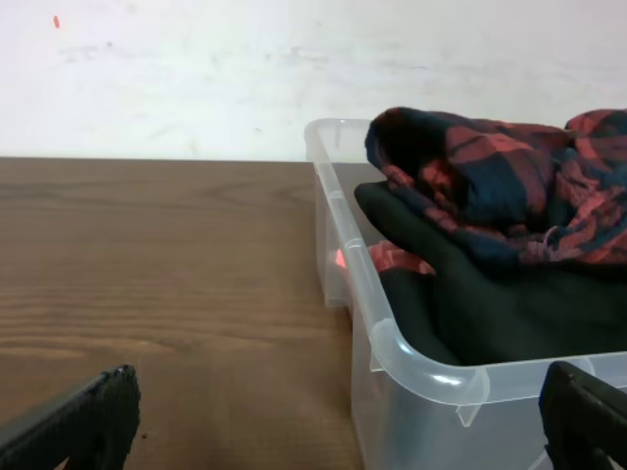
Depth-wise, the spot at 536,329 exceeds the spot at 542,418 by 11 cm.
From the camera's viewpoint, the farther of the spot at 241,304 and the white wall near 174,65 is the white wall near 174,65.
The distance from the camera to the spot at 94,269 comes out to 39 cm.
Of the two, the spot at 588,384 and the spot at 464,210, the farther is the spot at 464,210.
